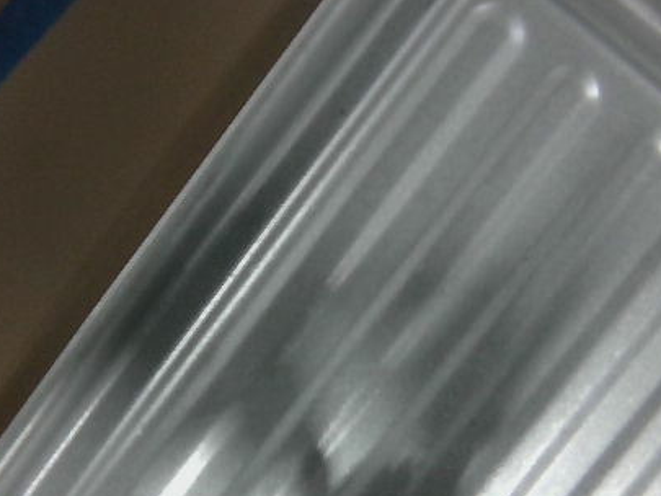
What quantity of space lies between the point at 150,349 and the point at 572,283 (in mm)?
91

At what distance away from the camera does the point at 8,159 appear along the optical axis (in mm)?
163

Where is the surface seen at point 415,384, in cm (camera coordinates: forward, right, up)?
(16.1, 1.8, -2.9)

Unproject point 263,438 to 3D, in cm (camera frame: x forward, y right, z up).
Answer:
(16.1, -1.4, -4.1)

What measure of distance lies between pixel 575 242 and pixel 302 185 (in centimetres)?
5.9

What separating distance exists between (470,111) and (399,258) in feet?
0.112

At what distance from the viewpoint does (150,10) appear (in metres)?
0.162

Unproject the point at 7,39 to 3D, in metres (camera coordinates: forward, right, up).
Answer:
(0.162, -0.067, 0.043)

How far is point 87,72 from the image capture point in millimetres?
162

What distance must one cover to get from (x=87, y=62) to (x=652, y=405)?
0.140 meters

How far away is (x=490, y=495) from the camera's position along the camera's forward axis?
0.161 meters

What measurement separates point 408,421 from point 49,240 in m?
0.086

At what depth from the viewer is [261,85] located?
0.520ft

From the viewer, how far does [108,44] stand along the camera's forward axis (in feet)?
0.532

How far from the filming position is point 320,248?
16.1cm

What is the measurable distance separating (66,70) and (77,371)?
63 millimetres

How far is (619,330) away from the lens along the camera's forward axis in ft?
0.528

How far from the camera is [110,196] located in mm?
162
